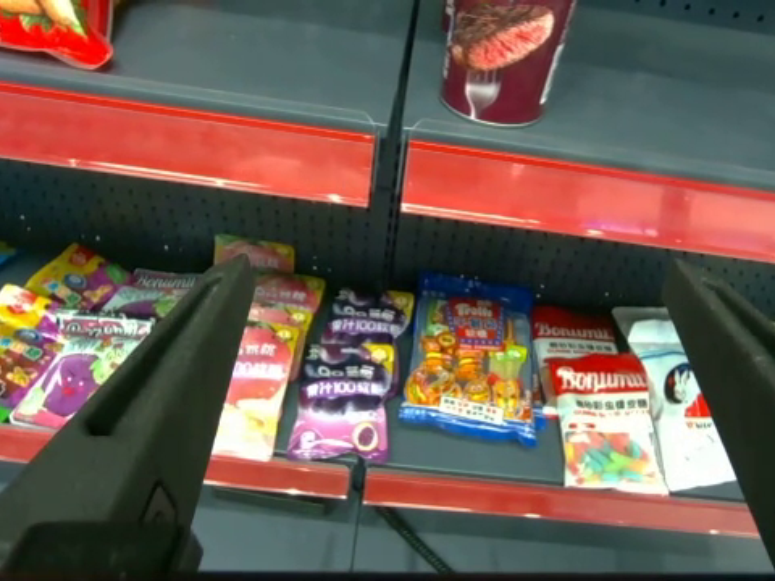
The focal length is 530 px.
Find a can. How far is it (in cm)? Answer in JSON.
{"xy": [507, 34], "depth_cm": 27.4}
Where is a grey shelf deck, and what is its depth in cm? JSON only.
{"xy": [707, 104], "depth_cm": 37.8}
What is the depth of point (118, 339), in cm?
63.4
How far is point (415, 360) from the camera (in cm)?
65.7
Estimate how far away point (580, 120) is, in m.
0.331
